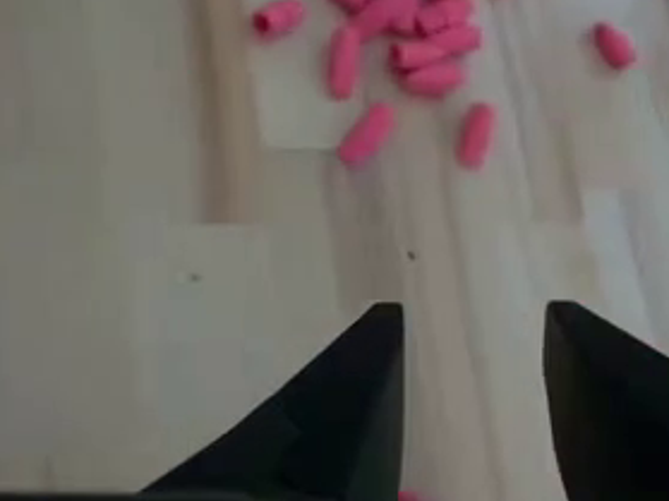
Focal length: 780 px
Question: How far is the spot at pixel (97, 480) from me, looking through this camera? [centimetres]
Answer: around 22.4cm

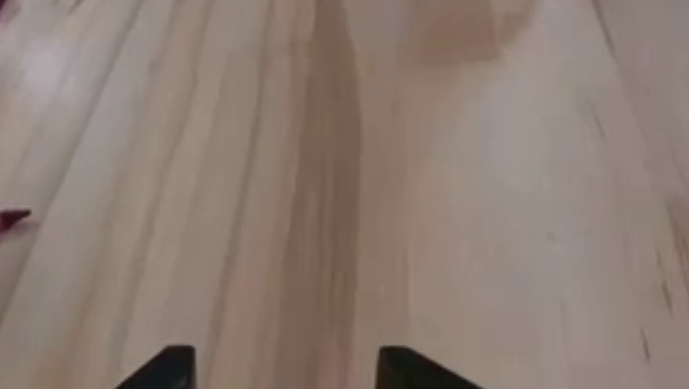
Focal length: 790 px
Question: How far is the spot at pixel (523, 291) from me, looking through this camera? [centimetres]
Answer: around 27.8cm

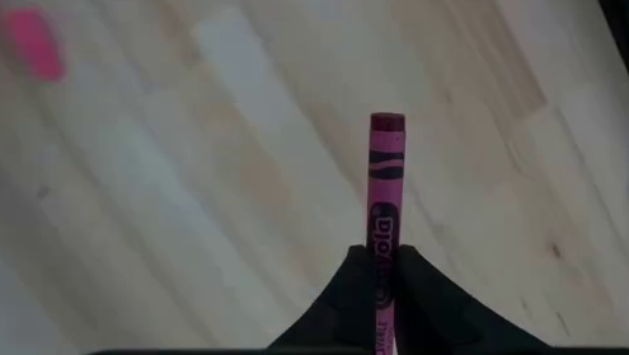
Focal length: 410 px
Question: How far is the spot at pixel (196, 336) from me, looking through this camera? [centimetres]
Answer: around 19.5cm

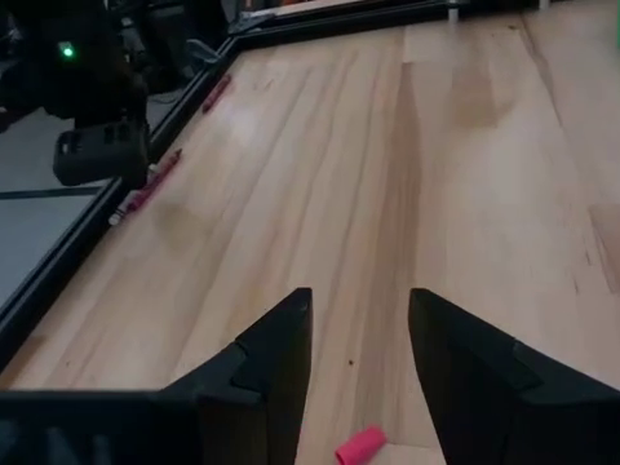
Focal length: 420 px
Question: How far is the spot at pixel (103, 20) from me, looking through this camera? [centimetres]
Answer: around 28.6cm

